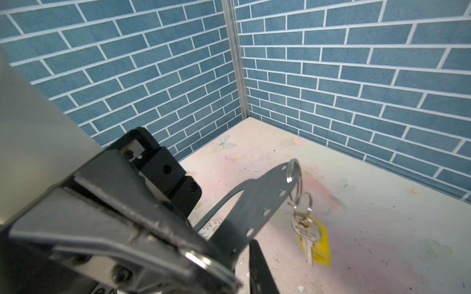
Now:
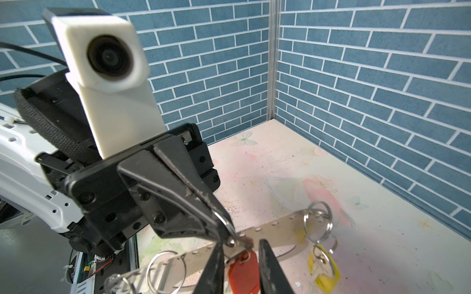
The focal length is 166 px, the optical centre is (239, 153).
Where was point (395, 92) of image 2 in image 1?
[360, 66]
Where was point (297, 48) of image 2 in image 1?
[258, 40]
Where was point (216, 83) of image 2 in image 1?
[182, 91]
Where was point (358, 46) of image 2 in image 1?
[316, 27]
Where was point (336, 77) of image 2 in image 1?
[301, 63]
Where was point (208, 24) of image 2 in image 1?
[159, 29]
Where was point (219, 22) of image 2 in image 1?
[171, 25]
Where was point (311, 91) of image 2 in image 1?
[280, 82]
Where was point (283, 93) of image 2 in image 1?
[253, 89]
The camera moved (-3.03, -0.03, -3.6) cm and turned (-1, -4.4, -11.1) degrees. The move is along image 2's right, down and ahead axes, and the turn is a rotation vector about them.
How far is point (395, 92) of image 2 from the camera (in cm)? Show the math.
Same point in image 1: (360, 66)
Lens distortion: small, but non-square pixels can throw off triangulation
Depth by eye ≈ 44.0 cm
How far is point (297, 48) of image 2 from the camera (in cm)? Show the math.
Same point in image 1: (258, 40)
Lens distortion: small, but non-square pixels can throw off triangulation
Depth by eye ≈ 64.9 cm
